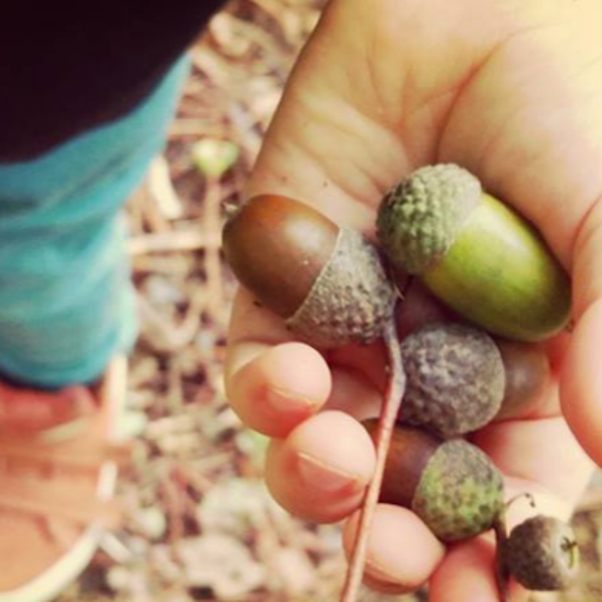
Distance of the point at 404,98 from the lens? Give it in mm. Answer: Looks like 261 mm.
Quick one: depth of the acorn cap at 347,296? Give it in mm. Answer: Around 233 mm.
how far away is the point at 525,143 from the camera in this shot
Give it in mm. Answer: The camera is 244 mm from the point at 525,143.
Could you work out the distance between the acorn cap at 347,296 and the brown acorn at 310,271? Give it in mm. Answer: The distance is about 6 mm.
please estimate depth for the acorn at 474,254
Give it in mm. Answer: About 236 mm.
How far away does the brown acorn at 310,271 sit from the point where this was shot? Give it in mm. Answer: 233 mm from the camera.
please estimate depth for the point at 576,160
Give it in mm. Answer: 239 mm, roughly.
If I'm looking through this camera, how far away is the point at 294,155? Give it in mm. Answer: I'd estimate 262 mm.
